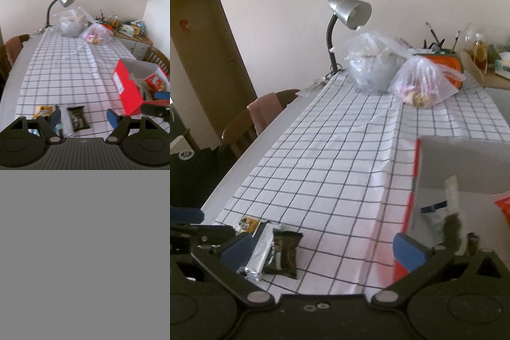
Operator: the camera and the desk lamp at [348, 8] less than 12 inches apart? Answer yes or no.
Robot: No.
Operator: How far back from the lens is the black packet at [283, 253]?
Robot: 11.8 inches.
Operator: Which is closer: the dark packet at [454, 233], the silver packet at [259, 253]?
Robot: The dark packet.
Operator: Tell me by how much the point at [207, 113] is farther from the camera than the point at [186, 239].
Robot: 71.3 inches.
Operator: Depth order question: does the point at [213, 104] come after the orange container at [441, 61] going away from the camera? Answer yes or no.
Robot: Yes.
Operator: Checking: how far is the orange container at [441, 61] from the point at [213, 104]?
Robot: 88.4 inches.
